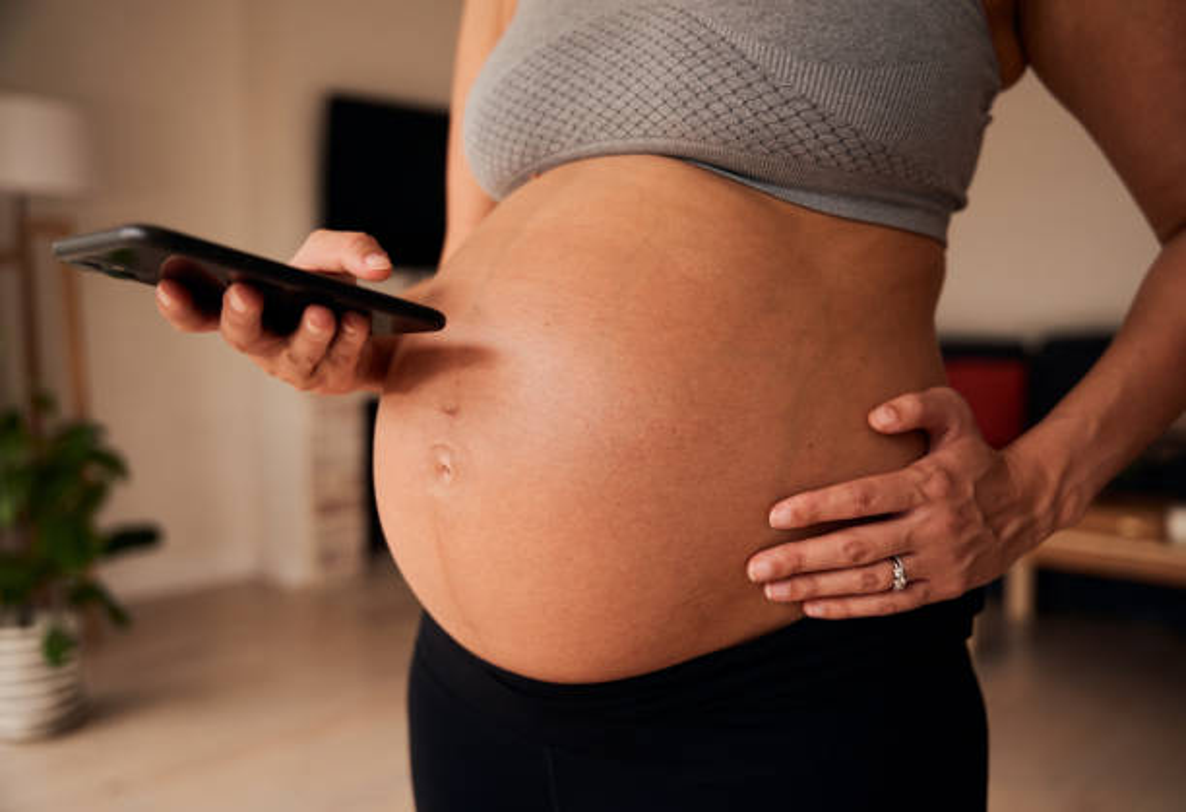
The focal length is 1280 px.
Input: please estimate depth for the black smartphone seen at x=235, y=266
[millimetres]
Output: 457 mm
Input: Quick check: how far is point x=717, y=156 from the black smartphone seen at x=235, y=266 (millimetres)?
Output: 226 mm
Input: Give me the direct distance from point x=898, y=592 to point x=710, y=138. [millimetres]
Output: 213 mm
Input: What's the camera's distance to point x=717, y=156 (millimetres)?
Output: 574 mm
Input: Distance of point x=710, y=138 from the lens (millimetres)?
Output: 569 mm
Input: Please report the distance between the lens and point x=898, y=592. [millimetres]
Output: 537 mm
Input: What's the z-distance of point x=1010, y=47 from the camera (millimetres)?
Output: 615 mm
